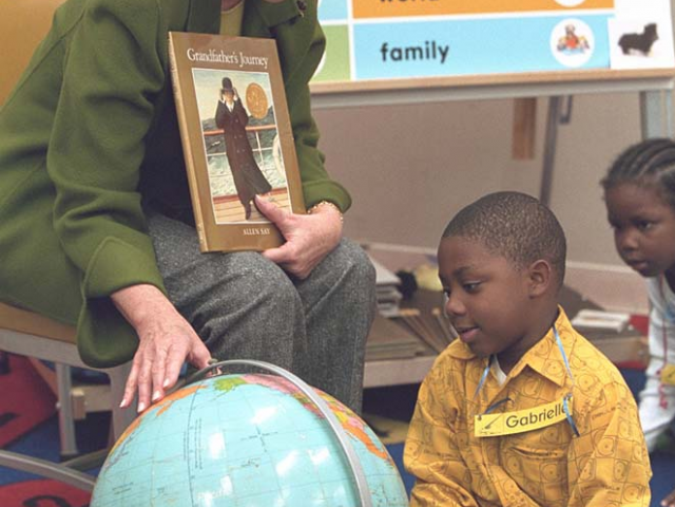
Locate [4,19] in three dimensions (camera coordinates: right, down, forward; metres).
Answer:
(-0.68, -0.48, 2.17)

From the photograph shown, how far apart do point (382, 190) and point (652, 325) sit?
1.82 m

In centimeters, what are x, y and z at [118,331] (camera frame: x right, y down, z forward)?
(-35, 13, 171)

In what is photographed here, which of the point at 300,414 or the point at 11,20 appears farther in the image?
the point at 11,20

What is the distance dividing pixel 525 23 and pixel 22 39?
1283 millimetres

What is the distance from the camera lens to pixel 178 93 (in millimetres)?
1776

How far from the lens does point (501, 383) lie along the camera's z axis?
5.89ft

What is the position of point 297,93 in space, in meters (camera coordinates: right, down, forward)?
(-0.08, -0.31, 2.07)

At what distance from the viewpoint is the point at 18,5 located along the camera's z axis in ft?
7.18

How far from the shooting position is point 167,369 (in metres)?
1.48

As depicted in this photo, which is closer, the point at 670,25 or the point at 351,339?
the point at 351,339

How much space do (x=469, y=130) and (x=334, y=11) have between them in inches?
68.9

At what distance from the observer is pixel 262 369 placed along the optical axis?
164 centimetres

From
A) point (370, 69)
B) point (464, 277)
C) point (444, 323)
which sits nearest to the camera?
point (464, 277)

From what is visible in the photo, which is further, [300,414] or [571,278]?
[571,278]

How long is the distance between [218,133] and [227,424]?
25.6 inches

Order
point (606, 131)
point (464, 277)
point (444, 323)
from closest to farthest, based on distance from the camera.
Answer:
point (464, 277) → point (444, 323) → point (606, 131)

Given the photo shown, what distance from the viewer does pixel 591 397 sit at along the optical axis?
1.71m

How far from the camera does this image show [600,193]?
4.22 meters

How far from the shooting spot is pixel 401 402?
312cm

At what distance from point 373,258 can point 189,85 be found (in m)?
2.49

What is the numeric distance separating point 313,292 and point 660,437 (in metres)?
1.28

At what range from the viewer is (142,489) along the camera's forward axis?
1306 mm
